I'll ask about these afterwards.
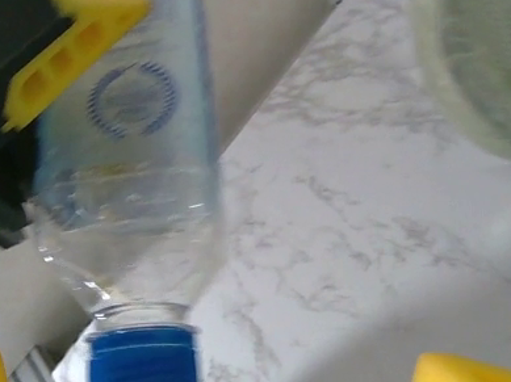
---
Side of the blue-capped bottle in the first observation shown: left.
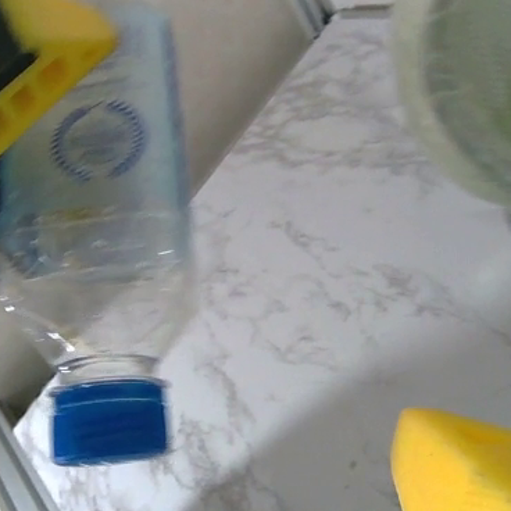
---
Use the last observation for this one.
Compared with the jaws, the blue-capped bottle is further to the left in the image.
